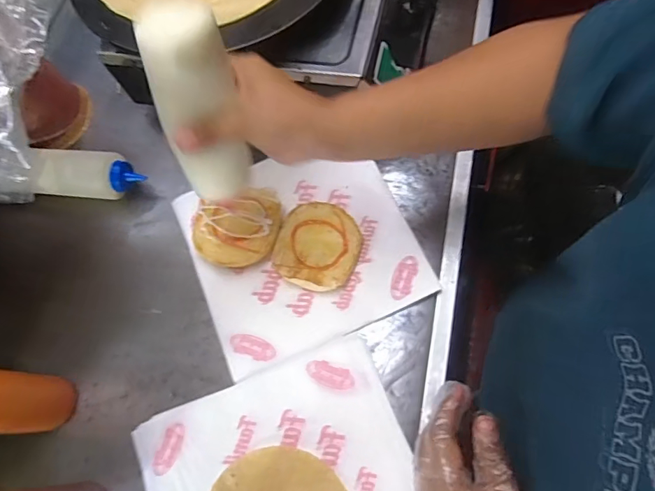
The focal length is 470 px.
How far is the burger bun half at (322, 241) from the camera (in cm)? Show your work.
Endpoints: (274, 247), (363, 246)
True span ~ 10.5 cm
Apparent span = sqrt((363 - 274)**2 + (247 - 246)**2) = 89 px
Depth = focal length * true span / apparent span = 470 * 10.5 / 89 = 55.4 cm
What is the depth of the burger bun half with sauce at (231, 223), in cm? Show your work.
Endpoints: (191, 228), (280, 228)
True span ~ 10.6 cm
Apparent span = 280 - 191 = 89 px
Depth = focal length * true span / apparent span = 470 * 10.6 / 89 = 56.0 cm
